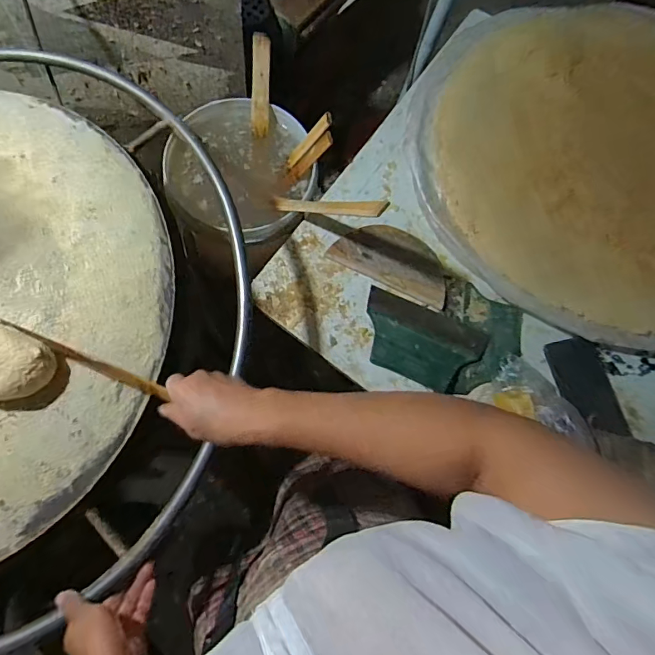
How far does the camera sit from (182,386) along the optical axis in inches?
17.98

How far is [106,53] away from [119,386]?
0.69m

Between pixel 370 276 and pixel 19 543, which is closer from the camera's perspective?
pixel 19 543

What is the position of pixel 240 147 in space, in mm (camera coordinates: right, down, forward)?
(-177, -360, 836)

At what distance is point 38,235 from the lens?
526 millimetres

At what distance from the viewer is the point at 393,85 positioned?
67.17 inches

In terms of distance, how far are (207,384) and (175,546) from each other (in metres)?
1.02

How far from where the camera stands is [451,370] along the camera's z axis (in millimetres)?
761

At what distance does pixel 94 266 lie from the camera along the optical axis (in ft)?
1.74

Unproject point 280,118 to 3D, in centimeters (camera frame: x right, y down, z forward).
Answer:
(-9.7, -42.1, 84.9)

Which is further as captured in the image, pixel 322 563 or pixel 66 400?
pixel 66 400

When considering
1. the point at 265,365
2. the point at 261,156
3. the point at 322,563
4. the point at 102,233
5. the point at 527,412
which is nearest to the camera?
the point at 322,563

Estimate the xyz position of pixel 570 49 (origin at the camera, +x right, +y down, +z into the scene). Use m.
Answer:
(0.455, -0.540, 0.884)

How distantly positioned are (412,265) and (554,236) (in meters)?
0.24

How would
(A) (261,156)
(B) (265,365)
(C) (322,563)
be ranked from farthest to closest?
(B) (265,365), (A) (261,156), (C) (322,563)

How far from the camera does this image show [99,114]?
2.910 ft

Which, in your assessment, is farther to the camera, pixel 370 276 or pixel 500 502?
pixel 370 276

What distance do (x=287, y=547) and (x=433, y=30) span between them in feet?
3.81

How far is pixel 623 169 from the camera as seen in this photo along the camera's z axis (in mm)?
921

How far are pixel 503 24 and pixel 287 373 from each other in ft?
2.86

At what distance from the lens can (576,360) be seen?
0.80 metres

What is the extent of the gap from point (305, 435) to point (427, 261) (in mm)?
481

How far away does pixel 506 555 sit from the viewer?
0.28 metres
